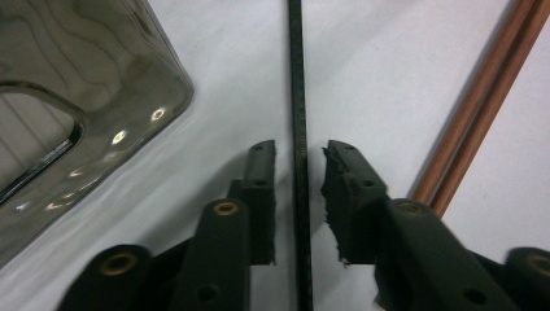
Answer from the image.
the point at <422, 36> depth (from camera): 13 centimeters.
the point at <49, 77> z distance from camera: 6 centimeters.
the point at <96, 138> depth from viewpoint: 9 centimeters.
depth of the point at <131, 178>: 11 centimeters.
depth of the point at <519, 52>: 12 centimeters.
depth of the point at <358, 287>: 10 centimeters.
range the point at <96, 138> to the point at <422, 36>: 14 centimeters.
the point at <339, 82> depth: 12 centimeters.
